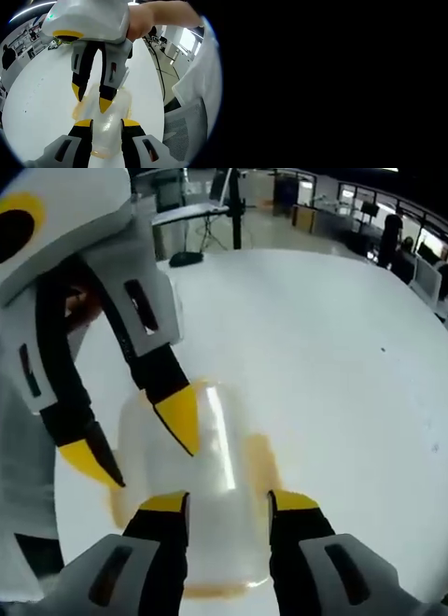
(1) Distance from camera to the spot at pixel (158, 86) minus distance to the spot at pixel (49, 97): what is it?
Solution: 6.8 cm
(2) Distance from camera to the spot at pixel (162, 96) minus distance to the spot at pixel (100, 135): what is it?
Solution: 9.1 cm
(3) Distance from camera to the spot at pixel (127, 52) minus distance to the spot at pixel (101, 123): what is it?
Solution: -12.1 cm
